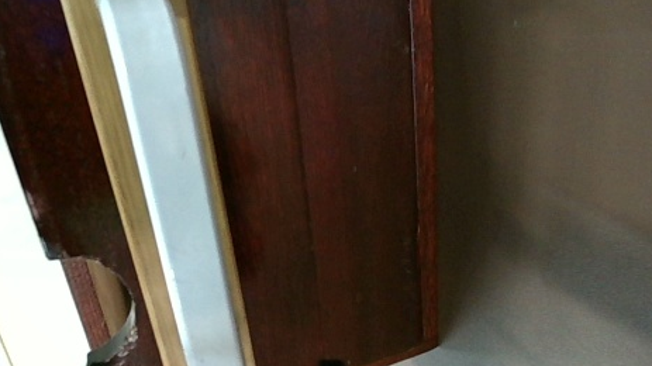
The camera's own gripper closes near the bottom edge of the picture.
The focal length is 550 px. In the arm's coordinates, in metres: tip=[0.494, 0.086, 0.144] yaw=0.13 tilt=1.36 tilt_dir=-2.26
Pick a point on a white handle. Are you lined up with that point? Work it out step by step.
White handle: at (137, 13)
Where the gripper would land, going straight down: (625, 232)
Gap right in the picture: about -0.038 m
Gap up in the picture: about 0.095 m
Picture right, in the arm's axes = (cos(yaw), sin(yaw)) = (cos(0.13), sin(0.13)) = (0.992, 0.130)
Picture up, in the arm's axes = (-sin(yaw), cos(yaw)) = (-0.130, 0.992)
Move = gap right * picture right + gap up * picture up = -0.038 * (0.992, 0.130) + 0.095 * (-0.130, 0.992) = (-0.050, 0.089) m
New position = tip + move = (0.494, 0.086) + (-0.050, 0.089) = (0.444, 0.175) m
Distance to move = sqrt((-0.050)^2 + 0.089^2) = 0.102 m
Lined up (within 0.02 m)? 0.102 >= 0.02, so no
